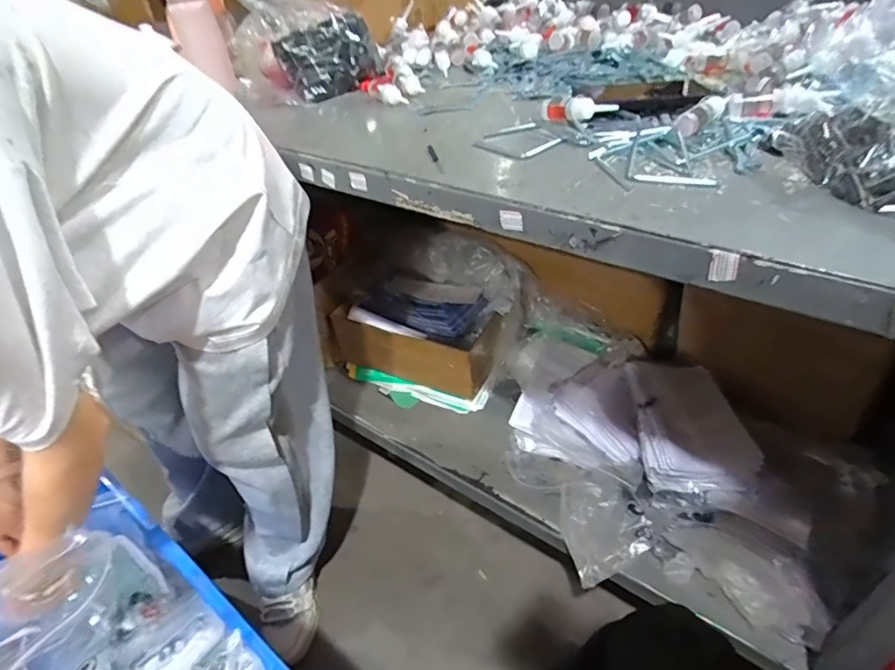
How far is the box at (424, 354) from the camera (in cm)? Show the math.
Edges: (333, 346), (493, 356)
True span ≈ 34.3 cm
Apparent span = √((493 - 333)² + (356 - 346)²) = 160 px
Focal length ≈ 510 px
Distance from the camera = focal length · true span / apparent span = 510 · 34.3 / 160 = 109.3 cm
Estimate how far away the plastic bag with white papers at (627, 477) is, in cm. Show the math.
Edges: (531, 335), (659, 539)
True span ≈ 41.9 cm
Apparent span = √((659 - 531)² + (539 - 335)²) = 241 px
Distance from the camera = focal length · true span / apparent span = 510 · 41.9 / 241 = 88.7 cm
